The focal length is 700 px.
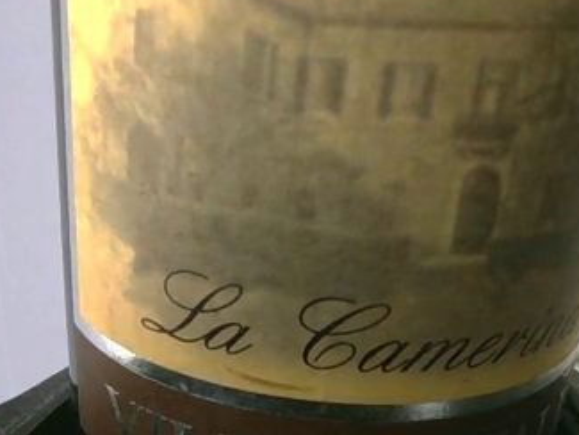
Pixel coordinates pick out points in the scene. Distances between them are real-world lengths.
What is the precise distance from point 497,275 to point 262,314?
0.023 metres

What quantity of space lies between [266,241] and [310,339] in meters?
0.011

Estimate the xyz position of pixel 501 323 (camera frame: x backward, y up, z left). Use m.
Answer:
(-0.069, -0.011, -0.022)

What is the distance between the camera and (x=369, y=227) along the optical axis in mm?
63

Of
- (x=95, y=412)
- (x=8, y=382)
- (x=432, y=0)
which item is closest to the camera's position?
(x=432, y=0)

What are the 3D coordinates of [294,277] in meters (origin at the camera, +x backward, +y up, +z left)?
(-0.065, -0.006, -0.001)

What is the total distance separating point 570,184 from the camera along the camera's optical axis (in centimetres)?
6.6

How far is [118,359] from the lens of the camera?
7.6 centimetres

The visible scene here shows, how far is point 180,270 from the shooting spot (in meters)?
0.068

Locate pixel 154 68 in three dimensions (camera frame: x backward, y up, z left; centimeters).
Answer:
(-6.4, 1.3, 1.2)

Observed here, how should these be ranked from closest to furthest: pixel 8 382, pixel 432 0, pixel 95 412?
pixel 432 0
pixel 95 412
pixel 8 382

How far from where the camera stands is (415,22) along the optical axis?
5.7 cm

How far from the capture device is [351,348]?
0.067 metres

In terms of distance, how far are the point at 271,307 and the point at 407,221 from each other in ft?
0.050

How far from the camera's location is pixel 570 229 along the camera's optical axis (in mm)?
69

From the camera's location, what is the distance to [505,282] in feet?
0.221

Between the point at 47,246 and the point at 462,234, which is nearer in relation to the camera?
the point at 462,234

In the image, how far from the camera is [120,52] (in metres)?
0.065

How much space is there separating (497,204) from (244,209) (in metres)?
0.023

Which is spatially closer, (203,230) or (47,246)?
(203,230)
